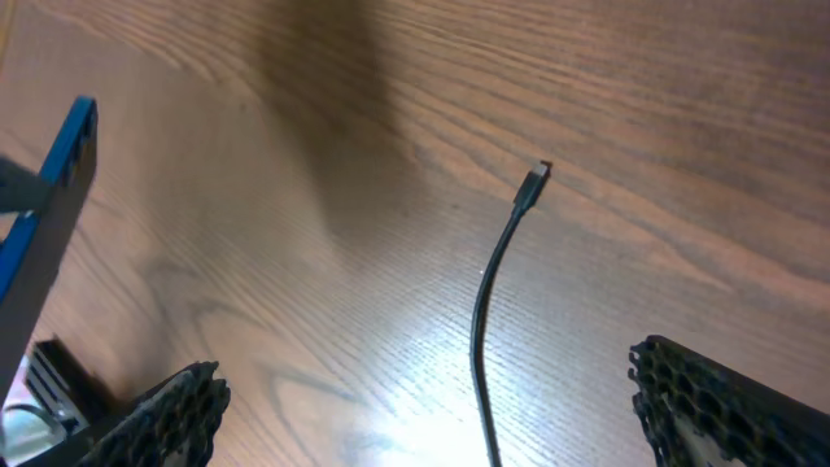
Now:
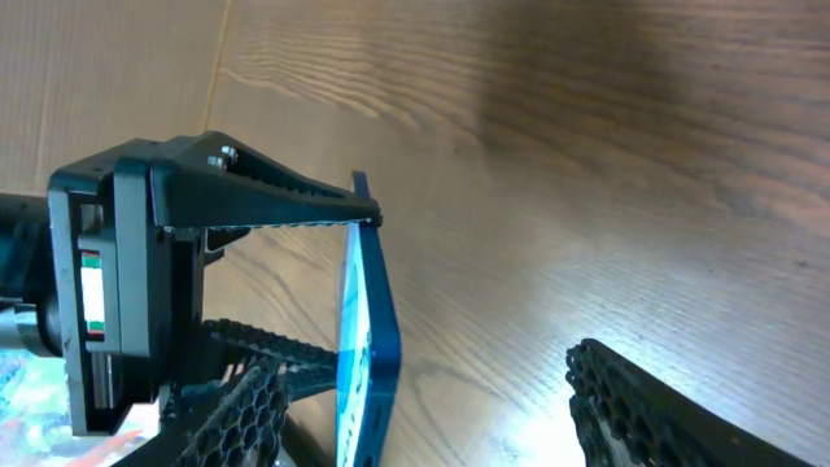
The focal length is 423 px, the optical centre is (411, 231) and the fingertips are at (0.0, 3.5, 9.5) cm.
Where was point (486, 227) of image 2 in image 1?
[261, 177]
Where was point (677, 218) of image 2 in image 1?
[389, 169]
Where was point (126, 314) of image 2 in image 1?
out of view
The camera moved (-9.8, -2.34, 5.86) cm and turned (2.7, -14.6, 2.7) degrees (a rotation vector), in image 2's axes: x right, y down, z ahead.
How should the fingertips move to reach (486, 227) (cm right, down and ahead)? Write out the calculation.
Match in image 1: (261, 177)
Lens distortion: small
With the camera's turn undone = (261, 177) rotated by (-2.7, 14.6, -2.7) degrees = (373, 204)
Disparity in x = 373 - 486 = -113 px
Pixels from centre = 373 - 411 = -38 px
Depth = (focal length · move right - pixels from centre · move ahead) / disparity = (423 · (-9.8) - (-38) · 5.86) / (-113) = (-4145.4 - (-222.68)) / (-113) = -3922.72 / (-113) = 34.7 cm
Right of the camera = (x - centre x) · depth / focal length = (486 - 411) · 34.7 / 423 = 6.2 cm
Down from the camera = (y - centre y) · depth / focal length = (227 - 231) · 34.7 / 423 = -0.3 cm
From the fingertips = (right, down, depth) - fingertips = (6.2, -0.3, 34.7) - (0.0, 3.5, 9.5) = (6.2, -3.8, 25.2) cm
If I closed now, would that point be between the fingertips? no
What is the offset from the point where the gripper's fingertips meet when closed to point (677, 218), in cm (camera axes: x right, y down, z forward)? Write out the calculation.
Match in image 1: (389, 169)
Lens distortion: small
With the camera's turn undone = (389, 169) rotated by (-2.7, 14.6, -2.7) degrees = (495, 187)
Disparity in x = 495 - 677 = -182 px
Pixels from centre = 495 - 411 = 84 px
Depth = (focal length · move right - pixels from centre · move ahead) / disparity = (423 · (-9.8) - 84 · 5.86) / (-182) = (-4145.4 - 492.24) / (-182) = -4637.64 / (-182) = 25.5 cm
Right of the camera ≈ 16.3 cm
Down from the camera ≈ -0.8 cm
From the fingertips = (right, down, depth) - fingertips = (16.3, -0.8, 25.5) - (0.0, 3.5, 9.5) = (16.3, -4.3, 16.0) cm
If I closed now, would that point be between the fingertips? no
